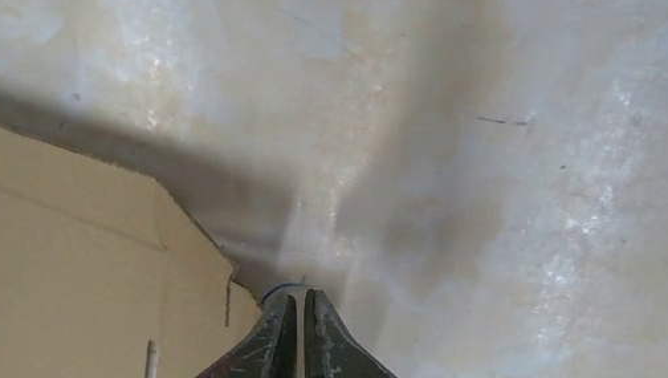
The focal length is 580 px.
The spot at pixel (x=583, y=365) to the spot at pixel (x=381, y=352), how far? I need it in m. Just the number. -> 0.060
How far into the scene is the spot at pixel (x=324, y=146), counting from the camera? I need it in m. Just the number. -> 0.165
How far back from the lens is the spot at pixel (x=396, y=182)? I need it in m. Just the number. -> 0.164
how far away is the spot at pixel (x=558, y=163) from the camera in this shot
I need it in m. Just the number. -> 0.151
